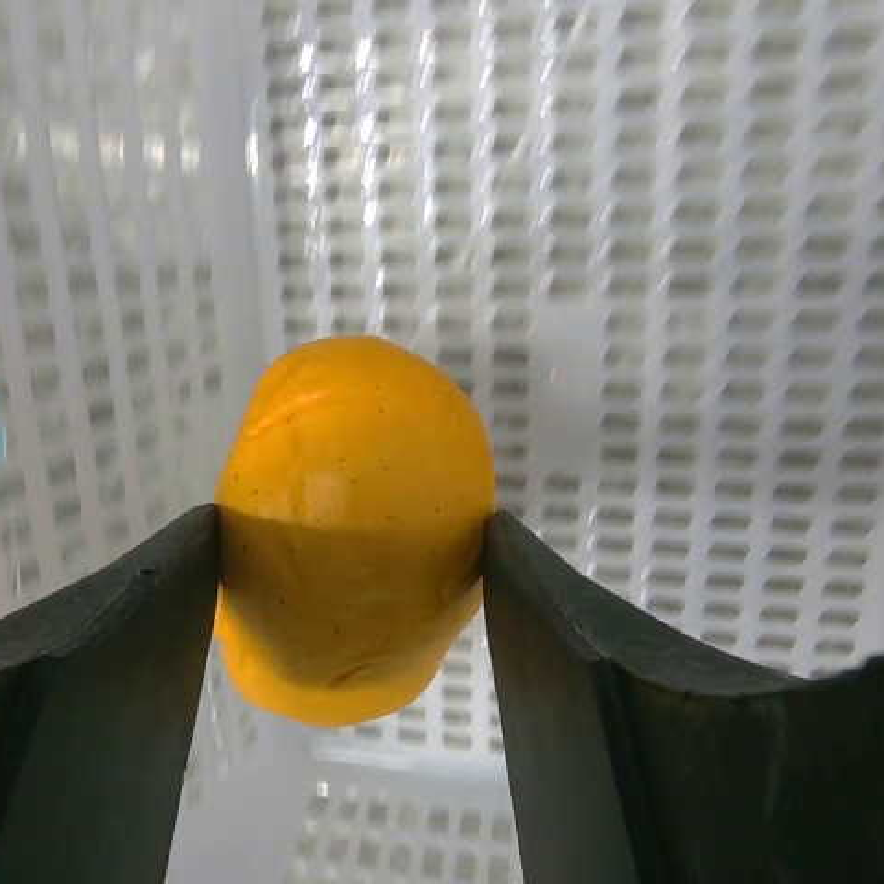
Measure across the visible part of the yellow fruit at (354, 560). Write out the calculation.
Physical size ~ 8.3 cm
Edges: (352, 725), (357, 338)
Size in the image = sqrt((357 - 352)**2 + (725 - 338)**2) = 387 px
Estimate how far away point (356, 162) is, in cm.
20.3
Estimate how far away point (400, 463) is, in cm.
13.7
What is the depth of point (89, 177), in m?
0.165
